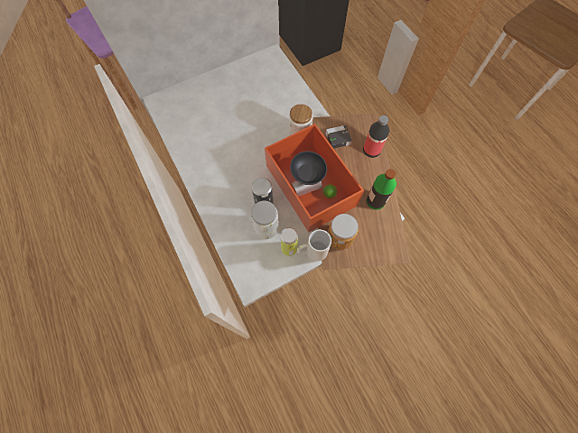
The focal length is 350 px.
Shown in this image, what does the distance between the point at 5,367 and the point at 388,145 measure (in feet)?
8.040

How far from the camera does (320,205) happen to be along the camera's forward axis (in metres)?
1.229

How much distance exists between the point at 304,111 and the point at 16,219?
1.905 meters

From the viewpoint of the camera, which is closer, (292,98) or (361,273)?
(292,98)

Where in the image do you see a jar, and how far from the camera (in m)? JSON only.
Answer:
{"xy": [300, 118], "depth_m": 1.212}

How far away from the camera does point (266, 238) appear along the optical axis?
1172mm

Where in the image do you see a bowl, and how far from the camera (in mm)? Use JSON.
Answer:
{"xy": [308, 168], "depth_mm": 1195}

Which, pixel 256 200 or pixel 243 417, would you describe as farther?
pixel 243 417

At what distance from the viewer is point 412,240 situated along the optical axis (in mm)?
2019

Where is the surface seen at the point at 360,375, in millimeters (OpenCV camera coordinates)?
(357, 793, 1747)

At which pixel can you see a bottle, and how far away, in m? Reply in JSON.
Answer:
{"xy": [381, 189], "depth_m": 1.096}

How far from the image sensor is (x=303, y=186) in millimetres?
1188

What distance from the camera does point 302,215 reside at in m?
1.156

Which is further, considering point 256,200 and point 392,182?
point 256,200

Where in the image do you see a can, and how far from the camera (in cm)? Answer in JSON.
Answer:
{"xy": [289, 241], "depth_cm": 104.1}

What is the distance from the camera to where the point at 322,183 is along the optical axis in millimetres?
1262

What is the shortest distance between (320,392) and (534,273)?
134.2cm

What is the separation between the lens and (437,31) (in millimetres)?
1893

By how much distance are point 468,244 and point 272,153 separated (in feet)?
4.558

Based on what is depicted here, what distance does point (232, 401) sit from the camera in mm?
1703

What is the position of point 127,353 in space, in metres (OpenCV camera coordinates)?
(-0.821, 0.697, 1.788)
